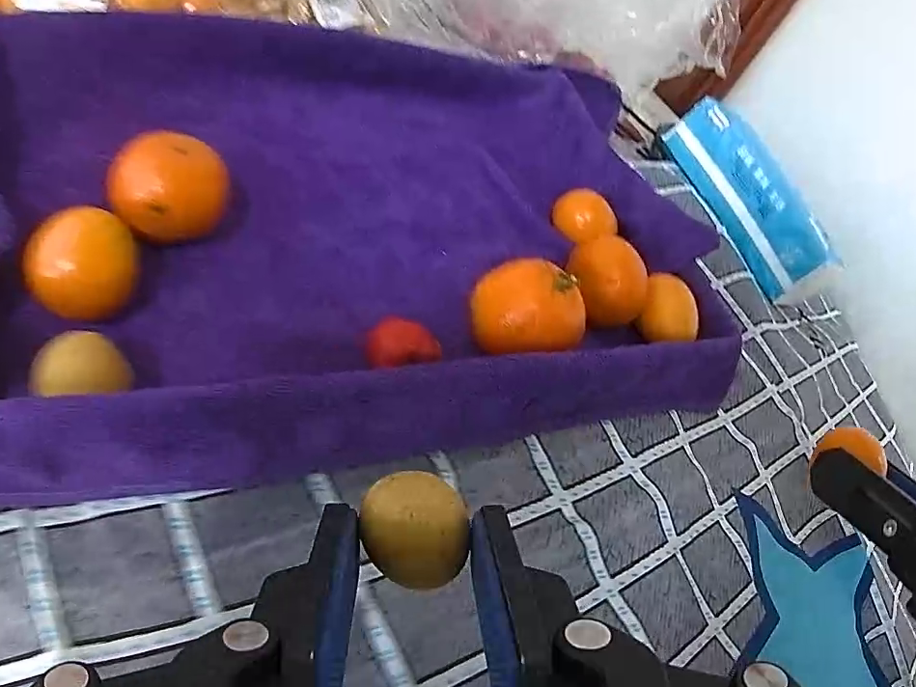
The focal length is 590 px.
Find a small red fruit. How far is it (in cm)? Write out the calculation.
Pixel: (402, 342)
Endpoints: (366, 342), (437, 342)
Apparent size = 437 - 366 = 71 px
Actual size ≈ 2.2 cm
Distance from the camera = focal length · actual size / apparent size = 590 · 2.2 / 71 = 18.3 cm
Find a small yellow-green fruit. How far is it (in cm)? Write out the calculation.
Pixel: (416, 528)
Endpoints: (414, 471), (414, 590)
Apparent size = 590 - 471 = 119 px
Actual size ≈ 2.5 cm
Distance from the camera = focal length · actual size / apparent size = 590 · 2.5 / 119 = 12.4 cm
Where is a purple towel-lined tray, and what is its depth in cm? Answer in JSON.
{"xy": [250, 426], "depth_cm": 14.4}
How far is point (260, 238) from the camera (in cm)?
21.0
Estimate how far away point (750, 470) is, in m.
0.255
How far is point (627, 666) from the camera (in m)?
0.069
